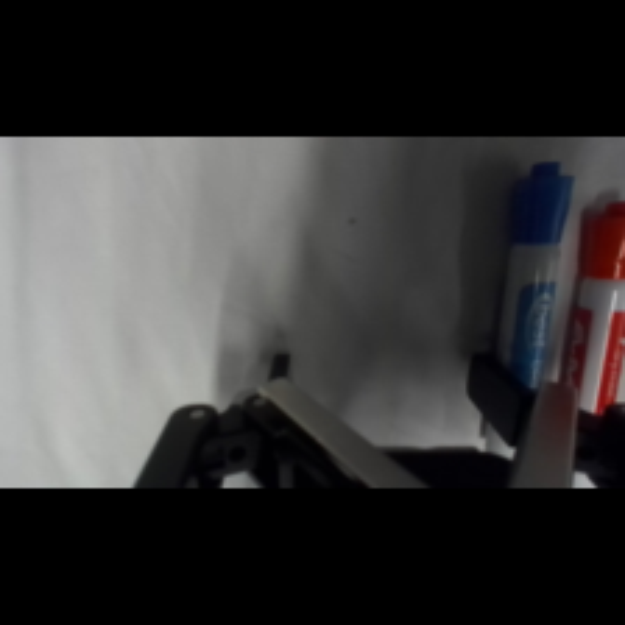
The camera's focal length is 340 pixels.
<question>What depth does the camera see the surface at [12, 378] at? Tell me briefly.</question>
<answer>It's about 155 mm away.</answer>
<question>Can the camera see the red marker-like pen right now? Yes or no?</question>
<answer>Yes.</answer>
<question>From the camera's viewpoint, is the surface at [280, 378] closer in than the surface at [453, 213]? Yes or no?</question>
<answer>Yes.</answer>
